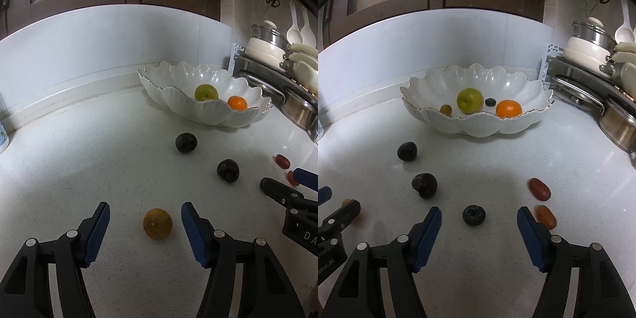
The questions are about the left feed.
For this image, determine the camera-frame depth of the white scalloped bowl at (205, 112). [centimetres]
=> Around 19.7 cm.
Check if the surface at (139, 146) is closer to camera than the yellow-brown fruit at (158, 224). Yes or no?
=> No.
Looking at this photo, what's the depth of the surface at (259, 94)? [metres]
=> Looks like 0.269 m.
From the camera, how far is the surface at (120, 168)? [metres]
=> 0.181 m or so.
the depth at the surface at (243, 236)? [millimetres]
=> I'd estimate 124 mm.
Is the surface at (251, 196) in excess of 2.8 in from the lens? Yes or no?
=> Yes.
